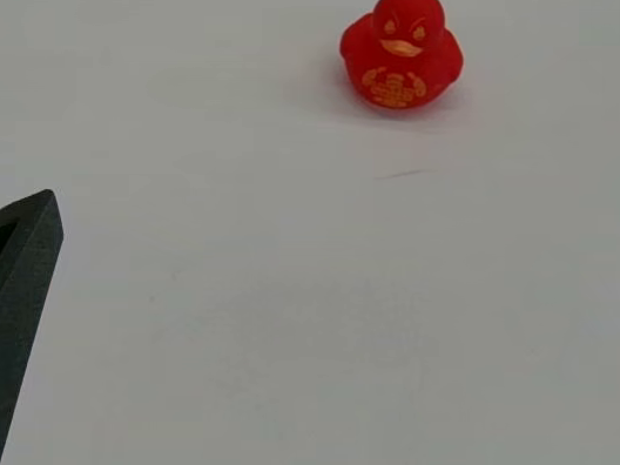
I need the width of the red rubber duck @ x=401, y=53. [centimeters] Roughly is fine. Leave out the unit.
5
If I'm looking through this camera, how far away is the red rubber duck @ x=401, y=53, in centimeters? Roughly is fine. Leave out the unit.
33
